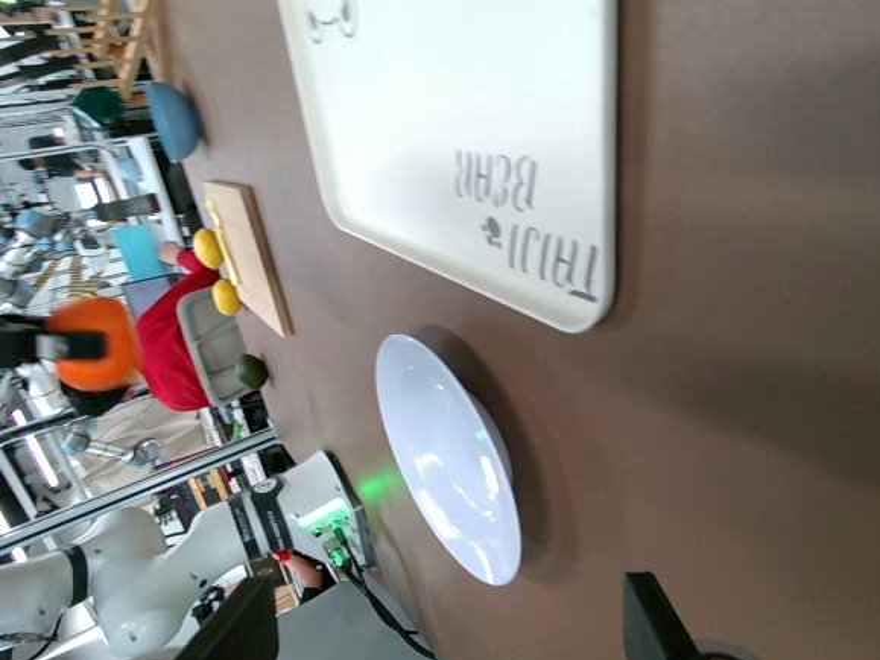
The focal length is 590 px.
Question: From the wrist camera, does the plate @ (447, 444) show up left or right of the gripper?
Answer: The answer is left.

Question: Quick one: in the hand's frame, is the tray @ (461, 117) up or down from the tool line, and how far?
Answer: The up/down move of the end effector in its own frame that lines it up with the tray @ (461, 117) is 0.184 m up.

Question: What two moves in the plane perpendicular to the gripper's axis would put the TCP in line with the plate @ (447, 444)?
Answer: It's 0.023 m left and 0.050 m down in the gripper's frame.

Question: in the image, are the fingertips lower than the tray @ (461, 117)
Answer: Yes.

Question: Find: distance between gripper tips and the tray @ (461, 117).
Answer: Estimated at 0.275 m.

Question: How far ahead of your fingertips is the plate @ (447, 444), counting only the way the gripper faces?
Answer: 0.354 m or so.

